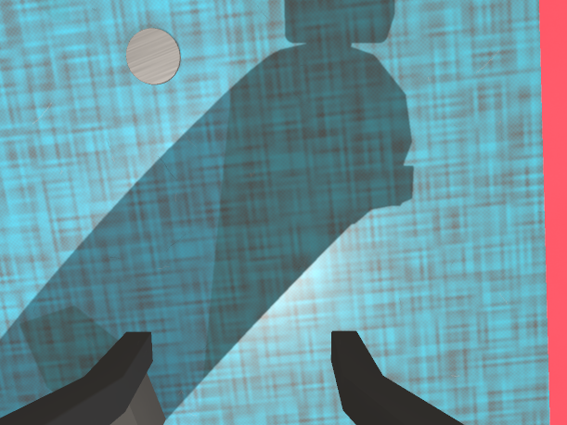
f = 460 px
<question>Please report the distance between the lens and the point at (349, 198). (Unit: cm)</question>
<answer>about 22.8cm</answer>
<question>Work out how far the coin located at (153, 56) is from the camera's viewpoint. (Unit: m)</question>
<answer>about 0.216m</answer>
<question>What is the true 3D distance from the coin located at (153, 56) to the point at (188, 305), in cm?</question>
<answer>about 12.5cm</answer>
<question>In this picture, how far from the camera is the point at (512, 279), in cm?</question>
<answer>about 23.3cm</answer>
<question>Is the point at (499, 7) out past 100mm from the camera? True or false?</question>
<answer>true</answer>
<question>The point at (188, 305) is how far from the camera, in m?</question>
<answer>about 0.236m</answer>
